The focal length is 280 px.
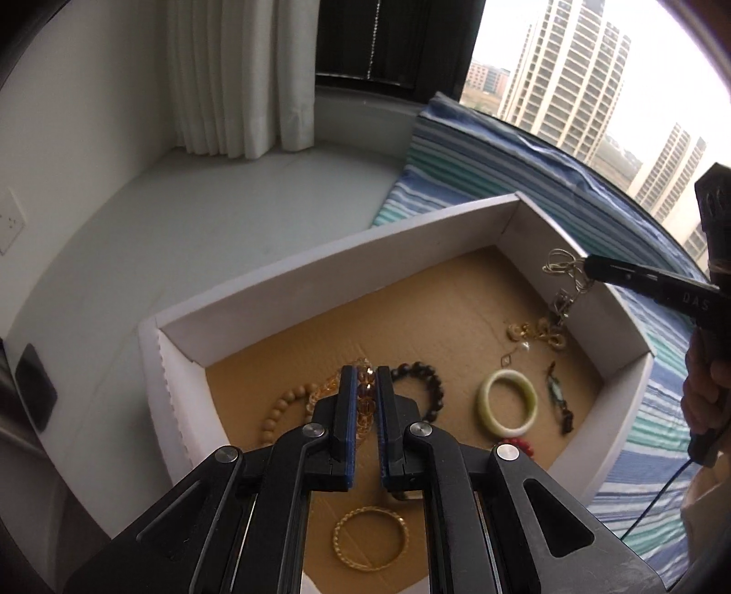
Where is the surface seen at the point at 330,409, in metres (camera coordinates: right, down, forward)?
(-0.011, 0.035, 0.087)

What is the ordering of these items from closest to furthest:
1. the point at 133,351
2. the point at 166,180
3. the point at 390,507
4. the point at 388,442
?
1. the point at 388,442
2. the point at 390,507
3. the point at 133,351
4. the point at 166,180

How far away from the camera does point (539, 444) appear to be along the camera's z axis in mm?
235

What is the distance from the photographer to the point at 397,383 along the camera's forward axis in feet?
0.870

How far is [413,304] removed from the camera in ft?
1.052

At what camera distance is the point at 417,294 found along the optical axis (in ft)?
1.084

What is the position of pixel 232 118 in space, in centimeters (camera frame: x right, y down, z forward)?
(-25.1, -35.2, 41.3)

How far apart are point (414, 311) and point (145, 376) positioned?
0.272m

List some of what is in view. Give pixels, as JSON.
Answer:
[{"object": "amber bead strand", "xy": [363, 400]}]

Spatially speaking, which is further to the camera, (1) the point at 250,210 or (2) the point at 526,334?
(1) the point at 250,210

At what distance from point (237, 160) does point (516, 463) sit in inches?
24.48

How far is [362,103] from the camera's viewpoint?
0.461m

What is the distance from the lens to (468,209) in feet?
0.958

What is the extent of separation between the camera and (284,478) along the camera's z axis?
5.6 cm

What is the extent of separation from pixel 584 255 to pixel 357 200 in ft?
1.145

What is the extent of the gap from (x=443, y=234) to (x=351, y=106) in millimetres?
374

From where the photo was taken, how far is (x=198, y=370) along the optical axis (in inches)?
9.10

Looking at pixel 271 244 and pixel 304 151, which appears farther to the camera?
pixel 304 151
